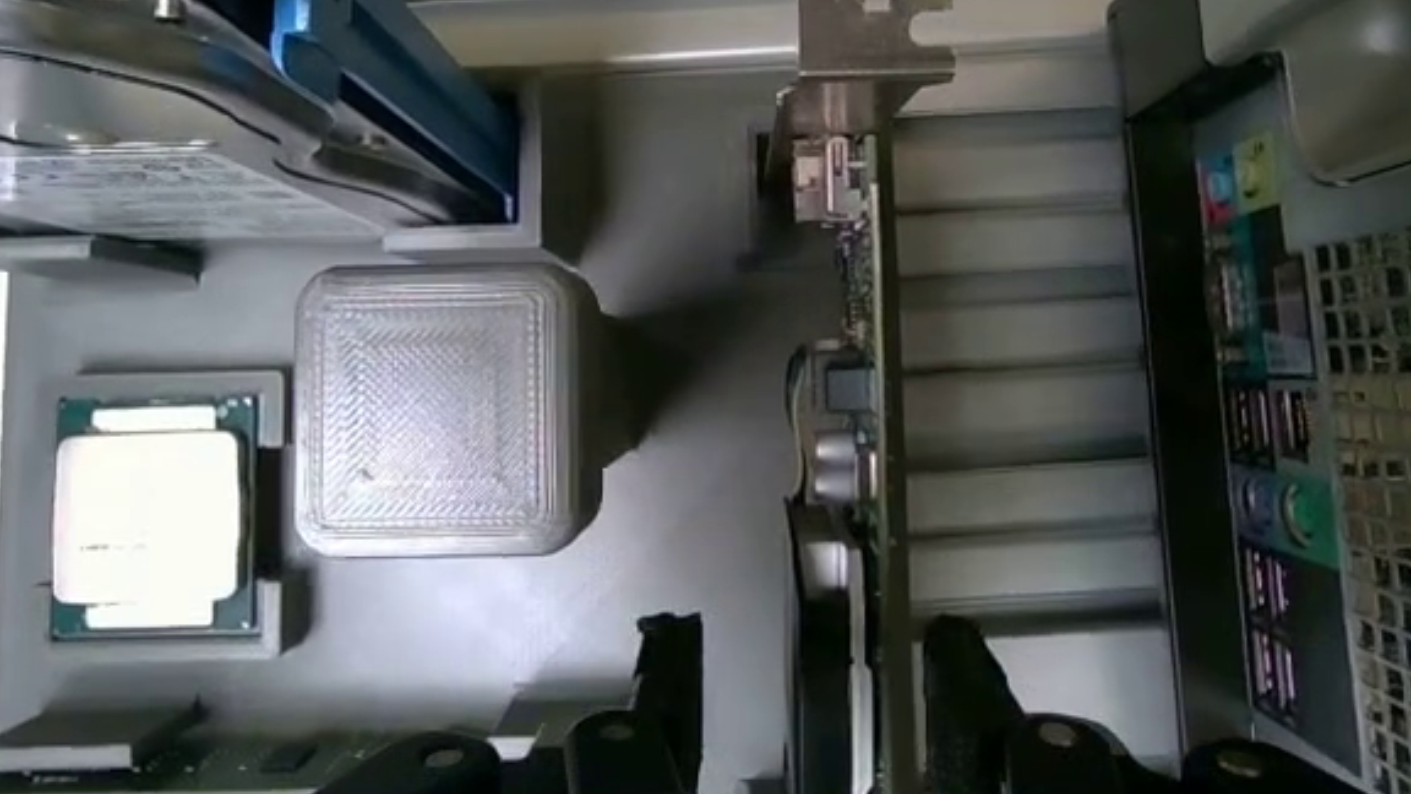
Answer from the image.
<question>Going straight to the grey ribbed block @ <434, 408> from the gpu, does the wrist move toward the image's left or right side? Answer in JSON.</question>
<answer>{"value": "left"}</answer>
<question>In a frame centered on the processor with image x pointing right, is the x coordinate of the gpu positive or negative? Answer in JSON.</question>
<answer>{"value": "positive"}</answer>
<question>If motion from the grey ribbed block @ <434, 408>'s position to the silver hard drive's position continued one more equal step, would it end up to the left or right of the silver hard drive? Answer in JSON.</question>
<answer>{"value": "left"}</answer>
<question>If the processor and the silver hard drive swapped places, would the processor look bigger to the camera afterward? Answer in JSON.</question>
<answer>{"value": "yes"}</answer>
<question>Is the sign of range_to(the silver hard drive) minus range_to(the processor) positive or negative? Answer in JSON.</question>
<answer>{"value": "negative"}</answer>
